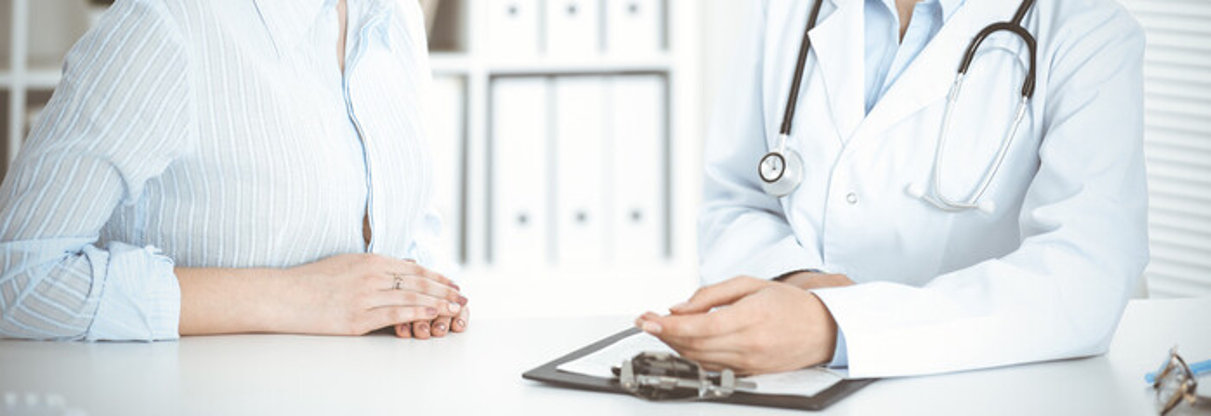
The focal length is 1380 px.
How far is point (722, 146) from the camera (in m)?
1.55
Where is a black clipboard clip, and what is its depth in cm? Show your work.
Pixel: (675, 378)
Edge pixels: (613, 370), (755, 387)
Size in the image = sqrt((755 - 613)**2 + (387 - 370)**2) = 143 px
Physical size ~ 10.6 cm
Depth = focal length * physical size / size in the image = 1380 * 10.6 / 143 = 102.3 cm
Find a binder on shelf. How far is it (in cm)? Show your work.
Pixel: (519, 172)
Edge pixels: (519, 78), (519, 266)
Size in the image = 266 - 78 = 188 px
Physical size ~ 34.9 cm
Depth = focal length * physical size / size in the image = 1380 * 34.9 / 188 = 256.2 cm
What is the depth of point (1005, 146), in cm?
131.2
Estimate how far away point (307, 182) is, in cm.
137.1
